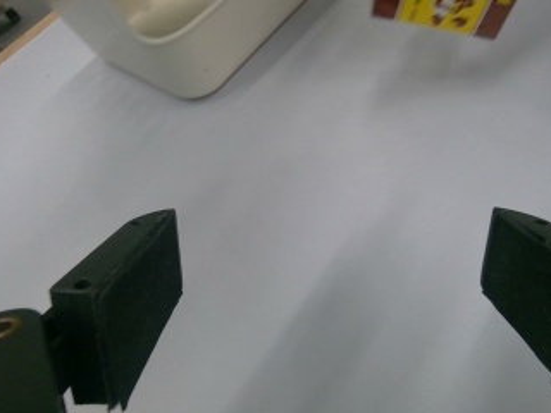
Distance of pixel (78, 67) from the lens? 28.9 centimeters.
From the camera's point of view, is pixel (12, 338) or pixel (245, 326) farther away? Pixel (245, 326).
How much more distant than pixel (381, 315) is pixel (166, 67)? 5.4 centimeters.
